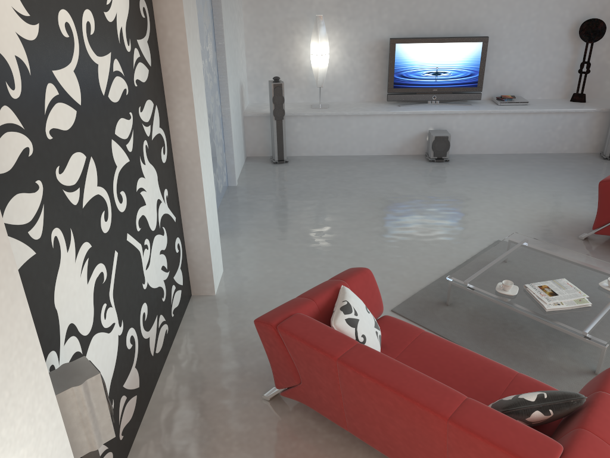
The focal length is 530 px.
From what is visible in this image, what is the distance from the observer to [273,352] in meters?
2.98

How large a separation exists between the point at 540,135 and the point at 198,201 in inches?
218

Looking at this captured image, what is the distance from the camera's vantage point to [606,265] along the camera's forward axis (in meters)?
4.19

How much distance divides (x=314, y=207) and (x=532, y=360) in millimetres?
3050

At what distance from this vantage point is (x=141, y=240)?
3.22 meters

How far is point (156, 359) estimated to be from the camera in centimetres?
351

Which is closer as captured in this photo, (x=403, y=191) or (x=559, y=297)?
(x=559, y=297)

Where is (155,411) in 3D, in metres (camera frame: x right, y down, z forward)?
(-0.92, 1.13, 3.27)

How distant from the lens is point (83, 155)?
244 centimetres

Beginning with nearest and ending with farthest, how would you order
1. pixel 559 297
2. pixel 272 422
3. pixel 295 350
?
pixel 295 350 → pixel 272 422 → pixel 559 297

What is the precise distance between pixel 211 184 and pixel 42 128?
2.26m

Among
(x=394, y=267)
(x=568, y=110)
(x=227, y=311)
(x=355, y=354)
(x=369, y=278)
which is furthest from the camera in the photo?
(x=568, y=110)

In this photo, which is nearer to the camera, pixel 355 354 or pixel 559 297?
pixel 355 354

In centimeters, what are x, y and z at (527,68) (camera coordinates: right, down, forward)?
(325, -233, 771)

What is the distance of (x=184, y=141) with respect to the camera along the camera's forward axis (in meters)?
3.87

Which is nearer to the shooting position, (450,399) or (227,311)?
(450,399)

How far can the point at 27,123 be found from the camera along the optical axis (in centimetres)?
198

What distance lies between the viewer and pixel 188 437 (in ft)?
10.1

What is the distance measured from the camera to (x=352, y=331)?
2918mm

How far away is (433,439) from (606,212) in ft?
11.7

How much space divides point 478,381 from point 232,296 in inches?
86.5

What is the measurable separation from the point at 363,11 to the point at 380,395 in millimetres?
6287

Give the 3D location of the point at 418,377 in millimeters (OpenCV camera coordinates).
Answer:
(525, 688, 2445)
